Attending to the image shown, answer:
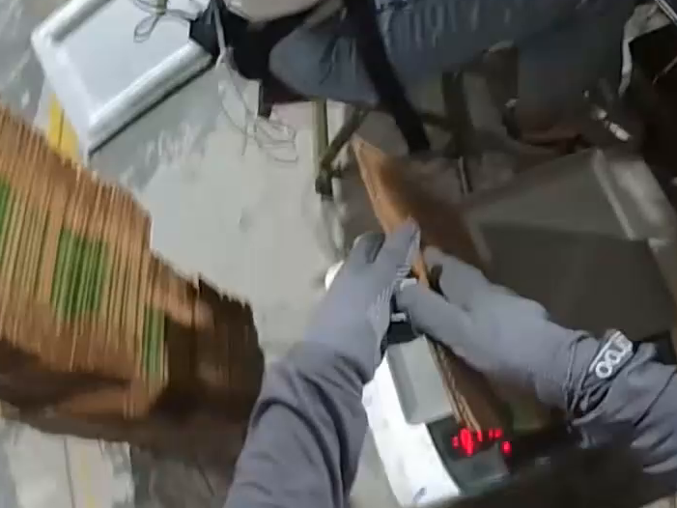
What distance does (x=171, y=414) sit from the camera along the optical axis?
0.774 meters

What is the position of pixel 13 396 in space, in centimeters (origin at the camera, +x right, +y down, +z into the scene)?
(-43.5, 17.5, 68.1)

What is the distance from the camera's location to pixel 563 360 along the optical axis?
1.156 ft

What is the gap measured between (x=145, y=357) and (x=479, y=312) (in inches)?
18.11

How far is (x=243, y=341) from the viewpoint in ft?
3.084

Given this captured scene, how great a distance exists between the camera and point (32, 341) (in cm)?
50.2

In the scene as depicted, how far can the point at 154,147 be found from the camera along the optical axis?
1262mm

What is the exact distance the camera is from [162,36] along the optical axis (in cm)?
117.1

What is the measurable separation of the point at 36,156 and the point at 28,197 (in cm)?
4.7

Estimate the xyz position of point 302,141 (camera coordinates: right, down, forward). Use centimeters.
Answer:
(-7.1, -21.1, 111.1)

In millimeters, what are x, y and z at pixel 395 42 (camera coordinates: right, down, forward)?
(60, -247, 662)

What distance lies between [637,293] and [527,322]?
0.945 feet

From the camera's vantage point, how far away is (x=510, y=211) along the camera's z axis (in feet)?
2.176

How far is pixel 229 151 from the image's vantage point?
1137 millimetres

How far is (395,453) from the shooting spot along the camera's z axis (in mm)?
709
